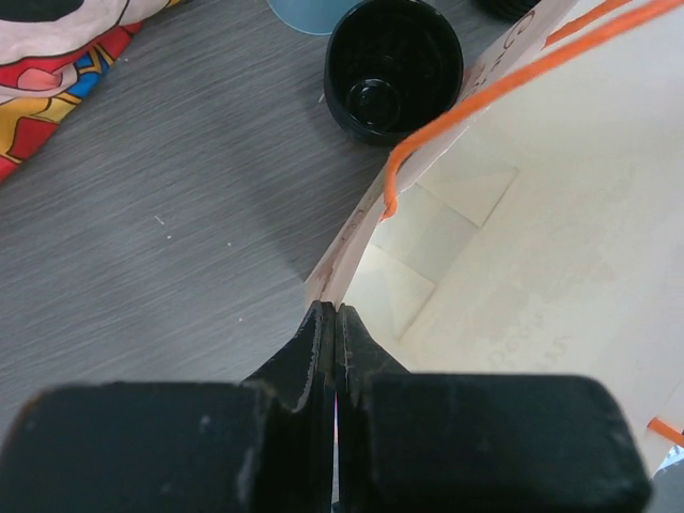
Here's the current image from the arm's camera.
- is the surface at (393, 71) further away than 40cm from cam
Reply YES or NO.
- NO
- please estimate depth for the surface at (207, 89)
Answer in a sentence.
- I'd say 37.9cm.
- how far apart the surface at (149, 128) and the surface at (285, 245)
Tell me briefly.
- Roughly 16.2cm.
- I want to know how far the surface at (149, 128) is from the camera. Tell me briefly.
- Roughly 37.9cm from the viewpoint.
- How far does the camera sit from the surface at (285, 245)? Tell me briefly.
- Roughly 39.9cm.
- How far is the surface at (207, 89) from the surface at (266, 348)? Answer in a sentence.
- The distance is about 24.8cm.
